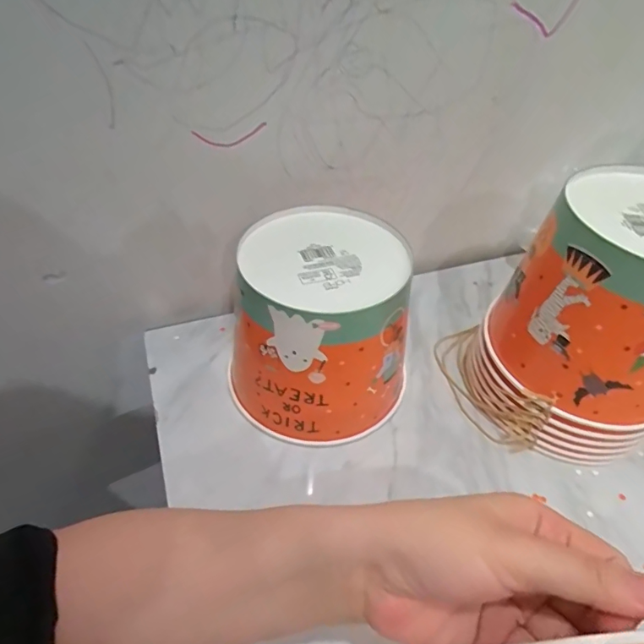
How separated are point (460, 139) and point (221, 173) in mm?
228

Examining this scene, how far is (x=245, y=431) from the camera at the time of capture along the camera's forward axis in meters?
0.403

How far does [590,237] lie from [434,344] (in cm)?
19.5

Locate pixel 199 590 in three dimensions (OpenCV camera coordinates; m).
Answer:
(-0.065, 0.142, 0.256)

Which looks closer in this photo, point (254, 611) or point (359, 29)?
point (254, 611)

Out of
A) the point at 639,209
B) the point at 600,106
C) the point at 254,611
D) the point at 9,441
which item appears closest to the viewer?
the point at 254,611

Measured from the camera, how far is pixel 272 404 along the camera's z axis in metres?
0.382

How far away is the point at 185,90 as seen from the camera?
347mm

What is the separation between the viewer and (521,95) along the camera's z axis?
17.70 inches

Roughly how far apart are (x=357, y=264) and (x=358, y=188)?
0.396 feet

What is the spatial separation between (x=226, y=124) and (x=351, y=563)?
1.056ft

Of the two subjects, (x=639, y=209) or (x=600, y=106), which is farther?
(x=600, y=106)

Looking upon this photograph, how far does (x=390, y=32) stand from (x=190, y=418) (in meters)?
0.348

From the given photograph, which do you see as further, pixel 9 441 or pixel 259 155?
pixel 9 441

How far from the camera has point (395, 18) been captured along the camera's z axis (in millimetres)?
365

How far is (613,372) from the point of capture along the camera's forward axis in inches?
13.03

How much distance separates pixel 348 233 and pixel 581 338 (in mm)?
186

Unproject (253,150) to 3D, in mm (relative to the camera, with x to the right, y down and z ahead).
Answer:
(-57, -142, 400)

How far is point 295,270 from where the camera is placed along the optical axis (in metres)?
0.357

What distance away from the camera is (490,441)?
0.408m

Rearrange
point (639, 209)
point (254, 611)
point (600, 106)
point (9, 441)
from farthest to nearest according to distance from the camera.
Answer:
point (9, 441), point (600, 106), point (639, 209), point (254, 611)

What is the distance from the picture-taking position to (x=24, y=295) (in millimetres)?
439

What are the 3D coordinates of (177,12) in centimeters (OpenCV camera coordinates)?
(-9.3, -20.0, 31.2)
